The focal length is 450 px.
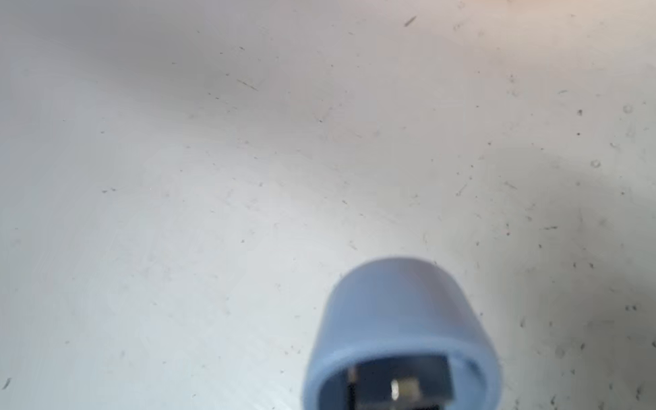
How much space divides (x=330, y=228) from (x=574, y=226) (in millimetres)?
112

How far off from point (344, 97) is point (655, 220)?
160mm

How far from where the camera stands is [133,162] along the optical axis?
301 mm

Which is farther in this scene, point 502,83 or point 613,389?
point 502,83

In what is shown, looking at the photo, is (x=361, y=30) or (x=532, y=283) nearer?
(x=532, y=283)

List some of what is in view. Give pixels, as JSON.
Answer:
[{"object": "blue stapler", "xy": [399, 308]}]

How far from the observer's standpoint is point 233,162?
268 mm

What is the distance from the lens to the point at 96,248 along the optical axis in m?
0.290

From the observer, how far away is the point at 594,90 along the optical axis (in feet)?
0.630

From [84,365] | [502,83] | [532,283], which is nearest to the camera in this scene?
[532,283]

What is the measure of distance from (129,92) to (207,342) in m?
0.177

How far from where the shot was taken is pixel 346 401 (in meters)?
0.071

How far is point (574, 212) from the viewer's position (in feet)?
0.596

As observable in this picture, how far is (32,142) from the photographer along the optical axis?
34.9cm

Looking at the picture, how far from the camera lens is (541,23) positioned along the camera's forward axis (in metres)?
0.212

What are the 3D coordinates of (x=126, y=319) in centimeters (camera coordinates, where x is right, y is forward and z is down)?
(-10.2, 26.5, 5.4)

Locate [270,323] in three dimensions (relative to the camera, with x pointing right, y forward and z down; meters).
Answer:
(-0.025, 0.228, 0.051)

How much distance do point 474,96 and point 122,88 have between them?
24.2cm
